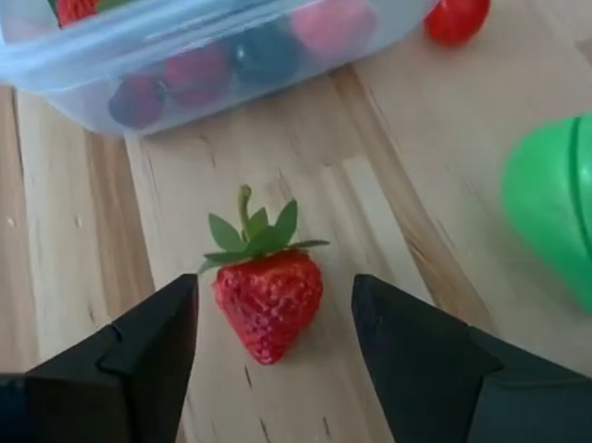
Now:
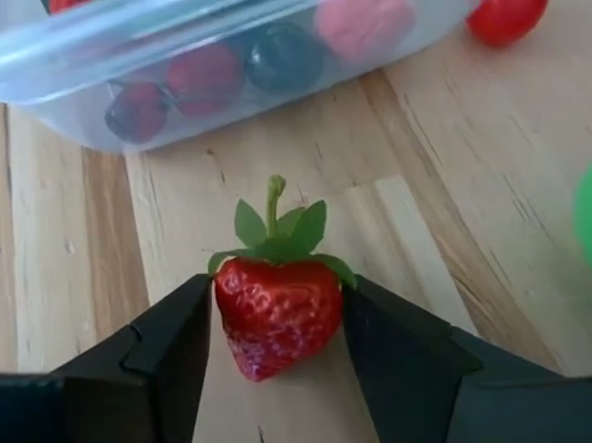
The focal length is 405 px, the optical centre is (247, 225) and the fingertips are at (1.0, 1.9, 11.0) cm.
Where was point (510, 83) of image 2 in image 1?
[460, 78]
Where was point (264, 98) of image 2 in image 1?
[248, 90]
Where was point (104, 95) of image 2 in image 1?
[106, 87]
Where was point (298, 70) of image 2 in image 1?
[277, 66]
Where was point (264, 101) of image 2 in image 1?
[248, 92]
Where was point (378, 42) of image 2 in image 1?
[346, 41]
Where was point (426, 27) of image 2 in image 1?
[388, 28]
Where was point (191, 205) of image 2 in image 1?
[185, 185]
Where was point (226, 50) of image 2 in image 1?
[216, 49]
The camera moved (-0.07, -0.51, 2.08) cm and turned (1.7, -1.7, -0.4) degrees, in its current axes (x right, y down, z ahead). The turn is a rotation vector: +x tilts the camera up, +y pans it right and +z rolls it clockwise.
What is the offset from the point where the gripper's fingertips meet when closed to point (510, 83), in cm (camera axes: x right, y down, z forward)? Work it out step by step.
Match in image 1: (460, 78)
Lens distortion: small
Without the rotation = (460, 78) rotated by (-1.7, 1.7, 0.4) degrees = (474, 91)
Parallax in x = 474 − 510 = -36 px
Pixels from centre = 474 − 247 = 227 px
Depth = (focal length × move right − pixels from centre × move ahead) / parallax = (405 × (-0.07) − 227 × 2.08) / (-36) = (-28.35 − 472.16) / (-36) = -500.51 / (-36) = 13.9 cm
Right of the camera = (x − centre x) × depth / focal length = (510 − 247) × 13.9 / 405 = 9.0 cm
Down from the camera = (y − centre y) × depth / focal length = (83 − 225) × 13.9 / 405 = -4.9 cm
From the fingertips = (right, down, depth) − fingertips = (9.0, -4.9, 13.9) − (1.0, 1.9, 11.0) = (8.0, -6.8, 2.9) cm
Is that point where the fingertips would close? no
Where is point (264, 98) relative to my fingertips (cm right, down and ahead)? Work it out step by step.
Match in image 1: (248, 90)
Lens distortion: small
Without the rotation = (248, 90) rotated by (-1.7, 1.7, 0.4) degrees = (261, 103)
Parallax in y = 103 − 98 = 5 px, too small to triangulate
Depth ≈ 12.8 cm
Right of the camera = (x − centre x) × depth / focal length = (264 − 247) × 12.8 / 405 = 0.5 cm
Down from the camera = (y − centre y) × depth / focal length = (98 − 225) × 12.8 / 405 = -4.0 cm
From the fingertips = (right, down, depth) − fingertips = (0.5, -4.0, 12.8) − (1.0, 1.9, 11.0) = (-0.5, -5.9, 1.8) cm
Is that point where the fingertips would close? no
